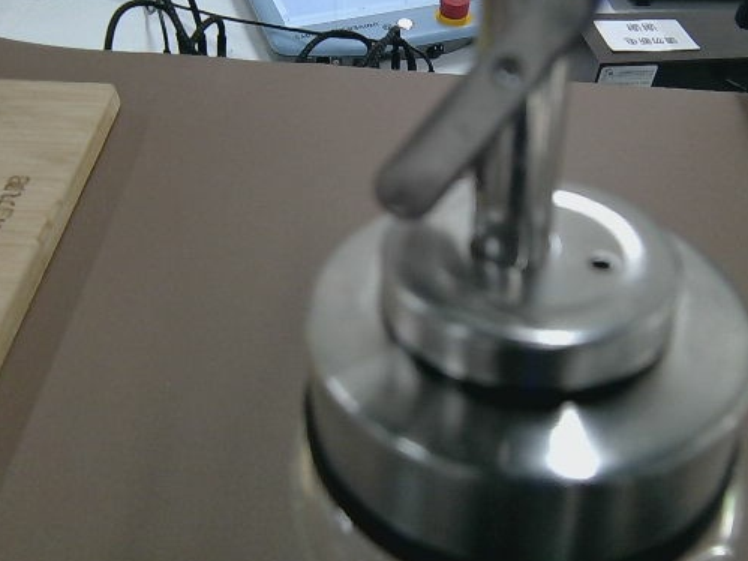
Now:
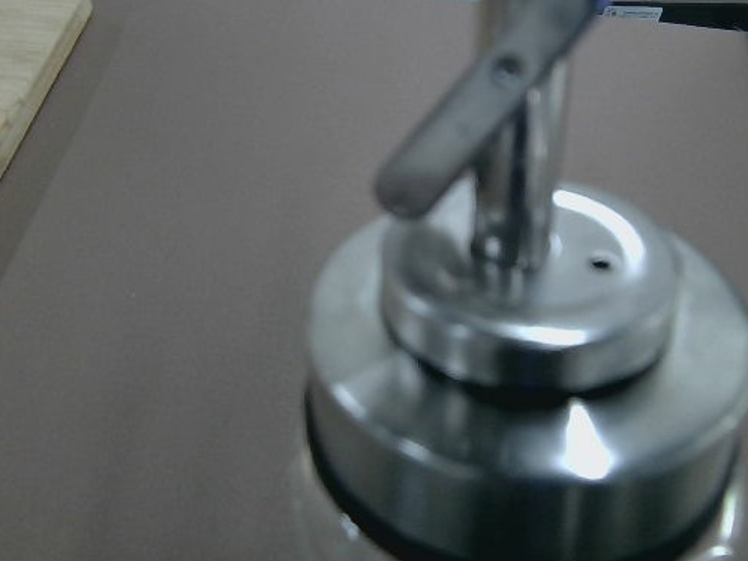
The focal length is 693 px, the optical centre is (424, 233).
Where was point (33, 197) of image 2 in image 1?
[73, 292]
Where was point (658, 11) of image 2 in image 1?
[653, 70]
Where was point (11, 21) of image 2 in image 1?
[47, 124]
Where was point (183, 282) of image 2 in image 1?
[213, 369]
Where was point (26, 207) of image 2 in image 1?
[67, 303]
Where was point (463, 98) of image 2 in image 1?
moved
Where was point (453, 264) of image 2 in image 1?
moved
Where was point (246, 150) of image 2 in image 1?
[266, 236]
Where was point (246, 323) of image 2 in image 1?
[272, 407]
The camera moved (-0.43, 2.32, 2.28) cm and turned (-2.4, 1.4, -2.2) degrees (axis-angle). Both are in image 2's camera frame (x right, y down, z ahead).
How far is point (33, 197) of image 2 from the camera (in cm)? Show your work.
Same point in image 1: (73, 292)
Lens distortion: small
Corrected for the turn = (73, 292) rotated by (2.4, -1.4, 2.2) degrees = (51, 249)
Parallax in y = 249 - 197 = 52 px
Pixels from centre = 249 - 233 = 16 px
Depth = (focal length × move down - pixels from centre × move ahead) / parallax = (693 × 2.32 - 16 × 2.28) / 52 = (1607.76 - 36.48) / 52 = 1571.28 / 52 = 30.2 cm
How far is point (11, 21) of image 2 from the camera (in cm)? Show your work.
Same point in image 1: (47, 124)
Lens distortion: small
Corrected for the turn = (47, 124) rotated by (2.4, -1.4, 2.2) degrees = (27, 77)
Parallax in y = 77 - 21 = 56 px
Pixels from centre = 77 - 233 = -156 px
Depth = (focal length × move down - pixels from centre × move ahead) / parallax = (693 × 2.32 - (-156) × 2.28) / 56 = (1607.76 - (-355.68)) / 56 = 1963.44 / 56 = 35.1 cm
